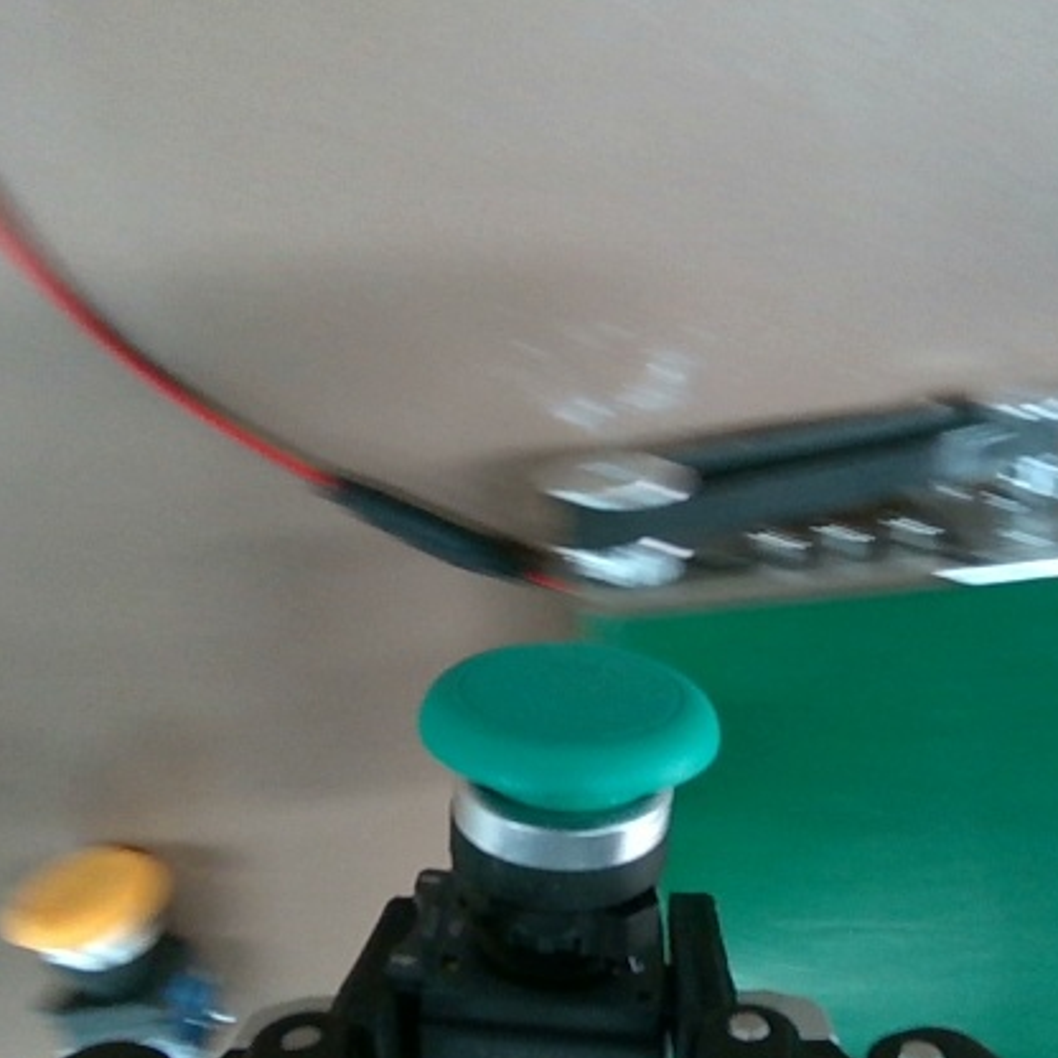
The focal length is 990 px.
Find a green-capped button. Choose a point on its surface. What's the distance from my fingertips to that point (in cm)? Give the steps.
Where the fingertips would meet: at (551, 951), depth: about 16.4 cm
Green-capped button: at (558, 726), depth: about 12.7 cm
Ahead = object depth - fingertip depth = 12.7 - 16.4 = -3.7 cm
Right of the fingertips: about 0.3 cm
Down from the fingertips: about -4.3 cm
Straight-line distance = sqrt(ahead^2 + right^2 + down^2) = sqrt((-3.7)^2 + 0.3^2 + (-4.3)^2) = 5.7 cm
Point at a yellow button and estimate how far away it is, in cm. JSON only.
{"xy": [92, 896], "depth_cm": 28.8}
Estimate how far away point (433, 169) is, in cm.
23.5
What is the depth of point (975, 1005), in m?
0.253
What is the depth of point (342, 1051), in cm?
11.3
